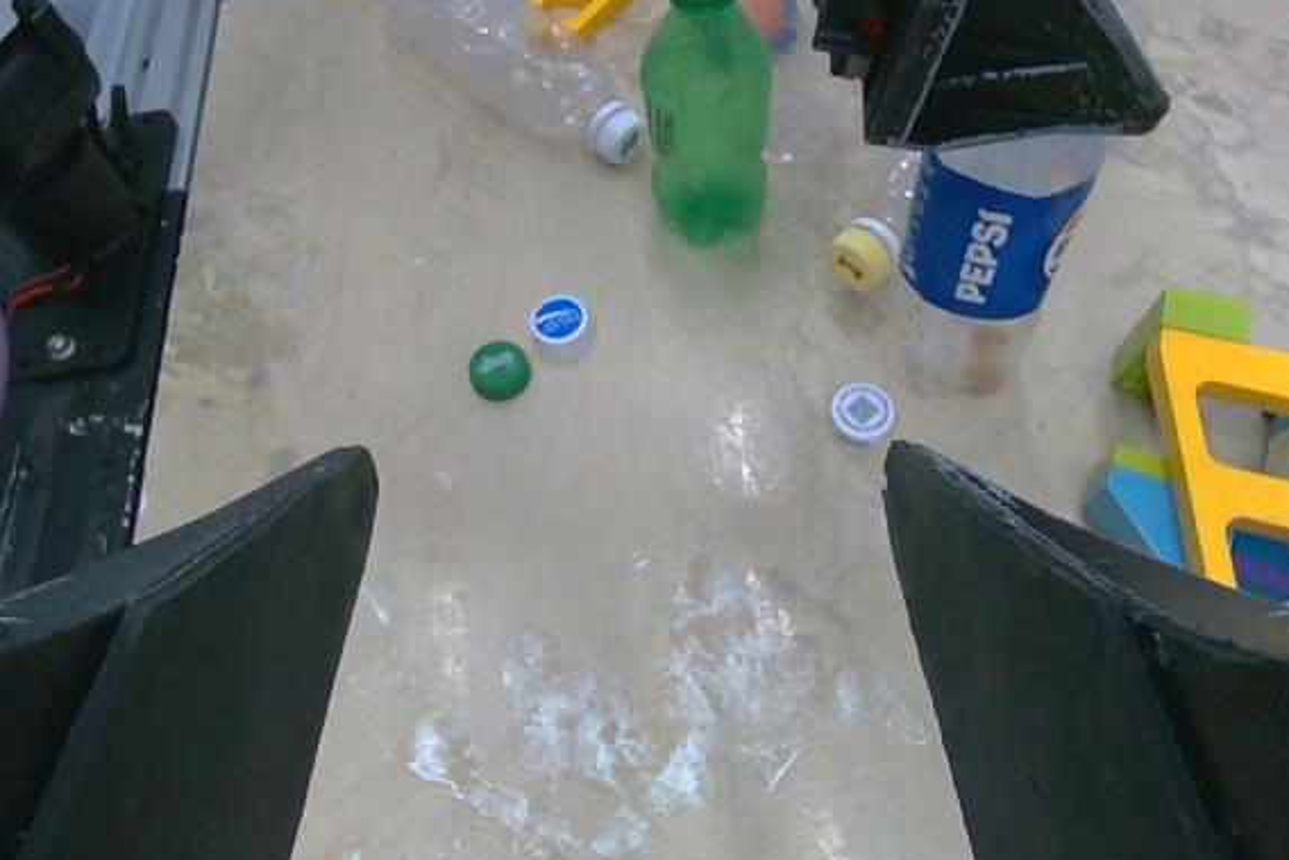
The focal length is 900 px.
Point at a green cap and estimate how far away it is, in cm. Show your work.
Pixel: (498, 371)
Edges: (471, 385), (528, 357)
Span in the image = √((528 - 471)² + (385 - 357)²) = 64 px
Physical span ≈ 3.1 cm
Distance from the camera = focal length · physical span / span in the image = 900 · 3.1 / 64 = 43.6 cm
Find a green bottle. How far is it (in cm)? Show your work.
Pixel: (706, 107)
Edges: (643, 91), (770, 91)
Span in the image = 770 - 643 = 127 px
Physical span ≈ 5.8 cm
Distance from the camera = focal length · physical span / span in the image = 900 · 5.8 / 127 = 41.1 cm
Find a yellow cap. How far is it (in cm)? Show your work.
Pixel: (865, 255)
Edges: (838, 275), (892, 234)
Span in the image = √((892 - 838)² + (275 - 234)²) = 68 px
Physical span ≈ 3.2 cm
Distance from the camera = focal length · physical span / span in the image = 900 · 3.2 / 68 = 42.4 cm
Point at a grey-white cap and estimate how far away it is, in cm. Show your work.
Pixel: (616, 135)
Edges: (590, 117), (638, 148)
Span in the image = √((638 - 590)² + (148 - 117)²) = 57 px
Physical span ≈ 3.2 cm
Distance from the camera = focal length · physical span / span in the image = 900 · 3.2 / 57 = 50.5 cm
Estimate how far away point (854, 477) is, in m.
0.403
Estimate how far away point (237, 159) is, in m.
0.556
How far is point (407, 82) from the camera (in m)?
0.580
